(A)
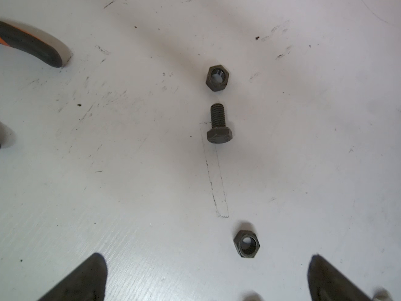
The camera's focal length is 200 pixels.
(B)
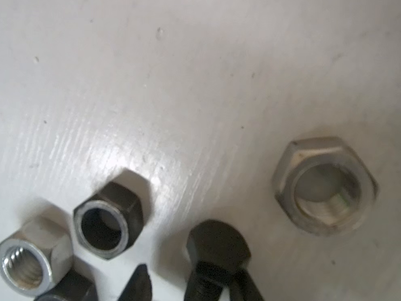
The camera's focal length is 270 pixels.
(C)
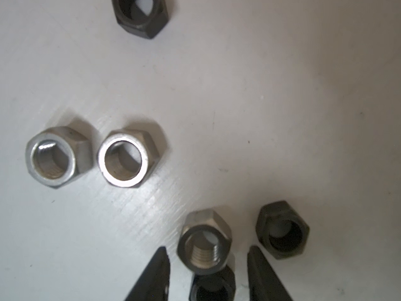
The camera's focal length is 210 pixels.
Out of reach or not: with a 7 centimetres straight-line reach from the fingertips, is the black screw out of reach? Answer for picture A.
Yes.

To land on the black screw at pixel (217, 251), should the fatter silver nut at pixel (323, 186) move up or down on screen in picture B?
Down.

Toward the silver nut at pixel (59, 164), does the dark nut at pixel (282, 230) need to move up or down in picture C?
Up.

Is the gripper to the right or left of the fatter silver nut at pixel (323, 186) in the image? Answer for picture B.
Left.

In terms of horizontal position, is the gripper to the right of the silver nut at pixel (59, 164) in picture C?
Yes.

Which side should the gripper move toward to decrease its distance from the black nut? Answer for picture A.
Right.

